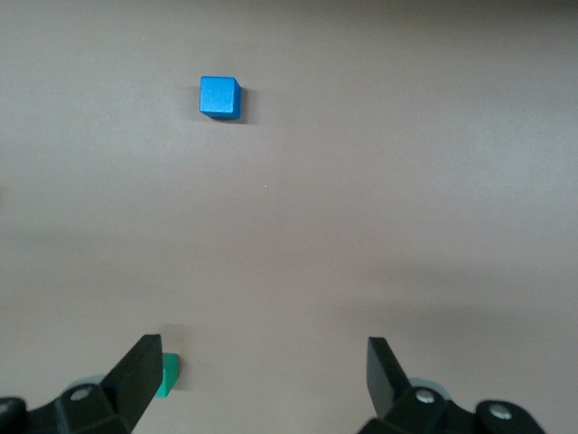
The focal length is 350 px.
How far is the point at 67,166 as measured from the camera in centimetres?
55.8

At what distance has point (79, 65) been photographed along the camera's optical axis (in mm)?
538

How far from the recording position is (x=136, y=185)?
21.95 inches

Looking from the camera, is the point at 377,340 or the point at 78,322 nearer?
the point at 377,340

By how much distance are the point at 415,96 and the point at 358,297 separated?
0.325 metres

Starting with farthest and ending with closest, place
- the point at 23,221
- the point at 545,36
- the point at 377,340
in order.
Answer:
1. the point at 23,221
2. the point at 545,36
3. the point at 377,340

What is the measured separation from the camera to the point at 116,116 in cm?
54.5

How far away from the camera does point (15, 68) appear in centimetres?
54.2

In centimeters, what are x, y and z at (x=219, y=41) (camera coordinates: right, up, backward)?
(-10.9, 26.8, -52.6)

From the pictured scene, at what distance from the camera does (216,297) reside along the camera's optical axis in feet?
1.888

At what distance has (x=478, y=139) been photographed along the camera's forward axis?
20.78 inches

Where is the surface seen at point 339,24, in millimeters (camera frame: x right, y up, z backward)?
(71, 287, -516)

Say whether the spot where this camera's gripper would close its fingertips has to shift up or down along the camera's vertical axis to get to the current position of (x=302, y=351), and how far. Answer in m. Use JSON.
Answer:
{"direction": "down", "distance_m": 0.161}

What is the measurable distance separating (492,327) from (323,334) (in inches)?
10.79

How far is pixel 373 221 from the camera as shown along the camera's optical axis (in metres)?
0.549

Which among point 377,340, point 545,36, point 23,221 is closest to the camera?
point 377,340

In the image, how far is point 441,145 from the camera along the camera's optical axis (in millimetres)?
531

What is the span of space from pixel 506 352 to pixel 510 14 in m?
0.520

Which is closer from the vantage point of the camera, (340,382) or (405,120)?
(405,120)

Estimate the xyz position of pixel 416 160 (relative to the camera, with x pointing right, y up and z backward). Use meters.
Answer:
(0.193, 0.089, -0.535)

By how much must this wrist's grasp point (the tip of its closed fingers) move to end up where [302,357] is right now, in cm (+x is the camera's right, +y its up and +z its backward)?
(2.9, -17.2, -41.8)

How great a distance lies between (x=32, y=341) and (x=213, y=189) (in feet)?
1.370

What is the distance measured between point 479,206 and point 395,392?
504 mm

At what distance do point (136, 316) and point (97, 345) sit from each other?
9.0cm

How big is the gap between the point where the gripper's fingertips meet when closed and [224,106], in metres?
0.404

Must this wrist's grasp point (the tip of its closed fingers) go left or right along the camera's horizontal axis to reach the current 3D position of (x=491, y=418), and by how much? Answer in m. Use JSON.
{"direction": "right", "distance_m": 0.065}
